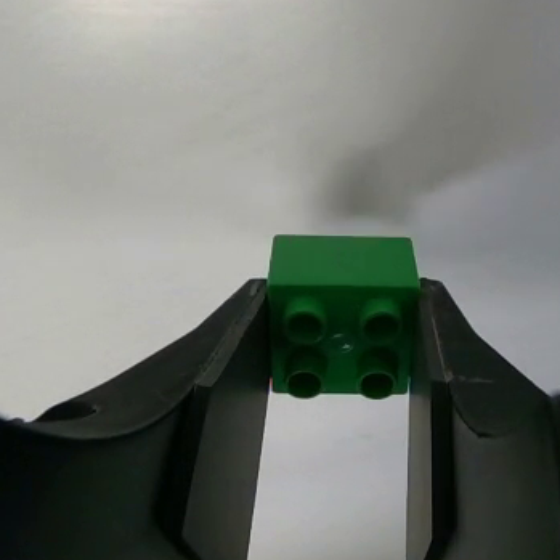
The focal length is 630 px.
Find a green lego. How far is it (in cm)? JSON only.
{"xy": [344, 294], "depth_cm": 13.0}
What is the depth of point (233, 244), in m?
0.19
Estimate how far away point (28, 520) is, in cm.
3.9
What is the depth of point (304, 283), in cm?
12.9
